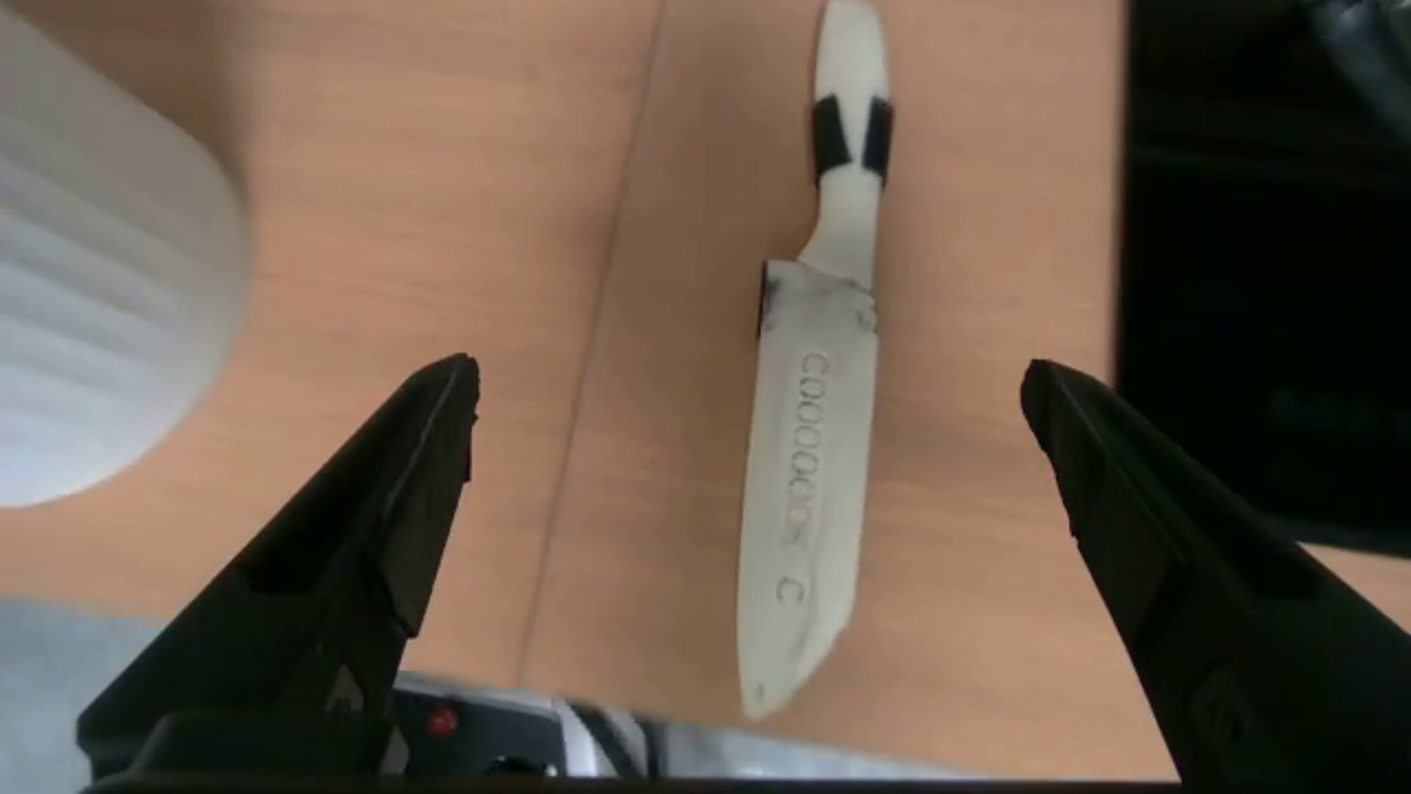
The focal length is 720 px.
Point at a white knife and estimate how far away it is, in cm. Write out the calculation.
Location: (805, 497)
Edges: (759, 355), (876, 365)
Size in the image = sqrt((876 - 759)^2 + (365 - 355)^2) = 117 px
Real size: about 4.4 cm
Distance from the camera = focal length * real size / size in the image = 720 * 4.4 / 117 = 27.1 cm
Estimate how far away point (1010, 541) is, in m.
0.266
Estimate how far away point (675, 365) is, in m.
0.288
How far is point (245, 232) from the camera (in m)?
0.303
